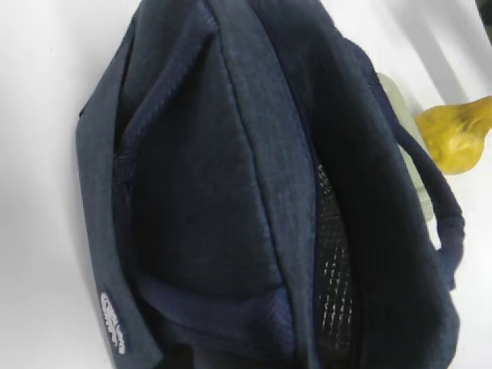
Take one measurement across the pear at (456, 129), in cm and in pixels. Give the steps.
Actual size: about 6.7 cm
Opposite edges: (452, 104), (465, 171)
Size in the image = sqrt((465 - 452)^2 + (171 - 104)^2) = 68 px
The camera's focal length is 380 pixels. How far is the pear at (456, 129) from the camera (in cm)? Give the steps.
Depth = focal length * actual size / size in the image = 380 * 6.7 / 68 = 37.4 cm
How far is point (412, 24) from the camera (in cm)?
49.7
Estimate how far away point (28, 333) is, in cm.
26.7
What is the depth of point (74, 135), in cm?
31.6
